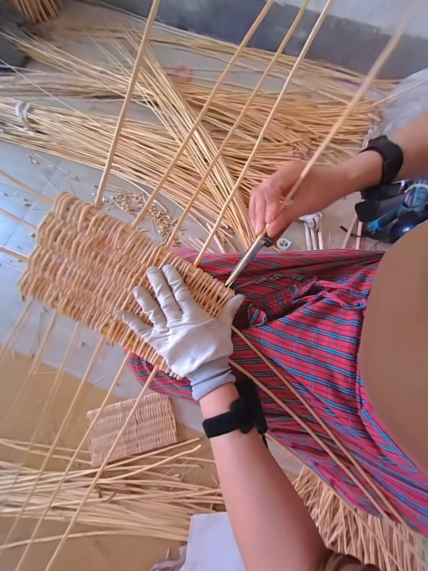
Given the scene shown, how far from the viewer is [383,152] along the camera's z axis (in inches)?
10.56

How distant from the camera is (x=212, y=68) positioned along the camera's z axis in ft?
3.87

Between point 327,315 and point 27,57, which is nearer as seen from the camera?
point 327,315

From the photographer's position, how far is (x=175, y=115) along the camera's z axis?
3.289 ft

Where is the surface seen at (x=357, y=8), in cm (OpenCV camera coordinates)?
(60.7, -117.0, 83.7)

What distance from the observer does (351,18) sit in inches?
34.56

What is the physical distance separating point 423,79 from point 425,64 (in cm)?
24.7

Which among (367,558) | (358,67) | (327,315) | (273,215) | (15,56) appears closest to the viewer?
(273,215)

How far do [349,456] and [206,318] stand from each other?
302 millimetres

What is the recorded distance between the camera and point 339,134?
960 millimetres

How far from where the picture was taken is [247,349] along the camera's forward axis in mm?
330

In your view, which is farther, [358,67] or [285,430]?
[358,67]

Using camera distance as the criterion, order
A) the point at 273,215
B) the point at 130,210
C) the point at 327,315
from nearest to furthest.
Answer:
the point at 273,215
the point at 327,315
the point at 130,210

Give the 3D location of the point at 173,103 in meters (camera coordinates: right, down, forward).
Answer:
(-0.207, -0.934, 1.017)

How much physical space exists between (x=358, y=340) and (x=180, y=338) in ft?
0.82

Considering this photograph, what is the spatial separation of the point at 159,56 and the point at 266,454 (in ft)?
6.39

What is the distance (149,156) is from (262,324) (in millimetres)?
965

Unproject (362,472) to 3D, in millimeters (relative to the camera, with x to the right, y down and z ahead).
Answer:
(224, 282, 298)

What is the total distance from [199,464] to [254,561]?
60.8cm

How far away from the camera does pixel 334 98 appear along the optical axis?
1031mm

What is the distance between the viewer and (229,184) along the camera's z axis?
850mm

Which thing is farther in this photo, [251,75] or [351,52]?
[251,75]

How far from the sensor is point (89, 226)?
0.944 ft
